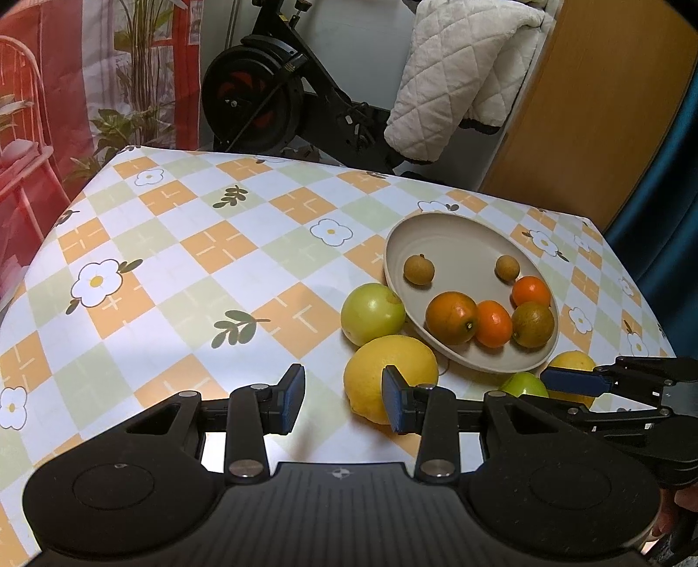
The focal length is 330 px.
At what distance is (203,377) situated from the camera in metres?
0.212

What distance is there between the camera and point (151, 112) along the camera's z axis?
69.1cm

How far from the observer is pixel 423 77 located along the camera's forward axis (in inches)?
24.97

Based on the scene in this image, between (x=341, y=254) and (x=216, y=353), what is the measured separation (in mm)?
153

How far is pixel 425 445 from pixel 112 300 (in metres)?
0.271

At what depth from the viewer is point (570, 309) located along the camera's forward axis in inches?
13.35

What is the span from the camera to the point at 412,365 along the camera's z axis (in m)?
0.192

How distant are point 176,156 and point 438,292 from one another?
38.7cm

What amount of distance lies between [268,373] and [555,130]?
67.7cm

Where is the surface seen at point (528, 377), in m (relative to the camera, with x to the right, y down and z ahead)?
(0.142, 0.062, 0.215)

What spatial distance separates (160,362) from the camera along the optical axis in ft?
0.689

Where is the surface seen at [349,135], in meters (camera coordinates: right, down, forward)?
(0.026, -0.546, 1.017)

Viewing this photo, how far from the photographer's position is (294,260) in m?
0.299

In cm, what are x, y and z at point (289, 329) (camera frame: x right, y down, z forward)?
(-4.1, 2.7, 25.2)

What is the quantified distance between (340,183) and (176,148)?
2.507 ft

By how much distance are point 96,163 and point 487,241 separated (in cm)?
88.6

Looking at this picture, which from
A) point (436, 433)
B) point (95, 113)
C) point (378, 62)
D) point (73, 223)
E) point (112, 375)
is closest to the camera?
point (436, 433)

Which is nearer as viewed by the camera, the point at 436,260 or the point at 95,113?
the point at 436,260

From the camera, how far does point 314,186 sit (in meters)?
0.386

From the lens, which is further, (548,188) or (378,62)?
(378,62)

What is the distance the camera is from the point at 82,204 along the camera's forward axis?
0.294 metres

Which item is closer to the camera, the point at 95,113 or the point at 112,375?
the point at 112,375

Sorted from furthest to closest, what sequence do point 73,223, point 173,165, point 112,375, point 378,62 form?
point 378,62, point 173,165, point 73,223, point 112,375
